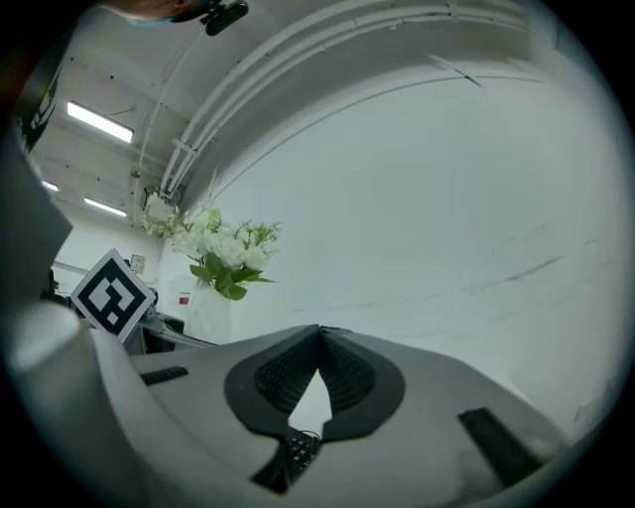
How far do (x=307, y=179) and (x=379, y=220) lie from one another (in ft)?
1.730

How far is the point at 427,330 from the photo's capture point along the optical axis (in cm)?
40.3

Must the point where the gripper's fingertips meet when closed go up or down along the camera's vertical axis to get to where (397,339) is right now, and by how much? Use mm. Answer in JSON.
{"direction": "down", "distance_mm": 255}

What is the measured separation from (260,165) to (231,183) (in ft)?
1.661

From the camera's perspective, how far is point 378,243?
56.8 cm

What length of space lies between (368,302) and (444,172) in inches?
25.12

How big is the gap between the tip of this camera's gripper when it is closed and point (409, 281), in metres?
0.500

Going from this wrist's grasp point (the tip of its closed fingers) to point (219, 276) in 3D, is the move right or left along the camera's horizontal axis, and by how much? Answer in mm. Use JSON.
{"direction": "left", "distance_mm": 122}

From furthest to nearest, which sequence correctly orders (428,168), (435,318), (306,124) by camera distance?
(306,124) → (428,168) → (435,318)

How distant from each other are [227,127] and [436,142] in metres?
3.405

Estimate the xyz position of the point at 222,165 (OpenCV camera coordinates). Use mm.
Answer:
(-1510, -1361, 1963)

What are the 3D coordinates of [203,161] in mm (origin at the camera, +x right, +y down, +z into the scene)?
(-2708, -2132, 2749)

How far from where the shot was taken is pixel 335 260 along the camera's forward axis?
2.094ft

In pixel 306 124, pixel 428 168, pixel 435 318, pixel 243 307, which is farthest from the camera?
pixel 306 124

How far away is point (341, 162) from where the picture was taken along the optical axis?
768 millimetres

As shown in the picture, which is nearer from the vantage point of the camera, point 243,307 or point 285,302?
point 285,302

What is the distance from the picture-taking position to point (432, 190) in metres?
0.504

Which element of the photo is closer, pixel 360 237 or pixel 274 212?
pixel 360 237

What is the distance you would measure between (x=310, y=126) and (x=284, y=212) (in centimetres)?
82.6

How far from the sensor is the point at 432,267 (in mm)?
450

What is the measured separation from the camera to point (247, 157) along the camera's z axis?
5.203ft

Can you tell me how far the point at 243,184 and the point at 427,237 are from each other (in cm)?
151.3

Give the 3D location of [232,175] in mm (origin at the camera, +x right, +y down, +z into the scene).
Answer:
(-1012, -900, 1537)

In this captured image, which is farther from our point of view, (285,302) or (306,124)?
(306,124)

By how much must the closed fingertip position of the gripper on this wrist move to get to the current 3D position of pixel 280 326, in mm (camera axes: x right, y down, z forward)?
(-178, 322, 575)

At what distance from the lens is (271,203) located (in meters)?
0.976

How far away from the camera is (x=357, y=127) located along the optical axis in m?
0.785
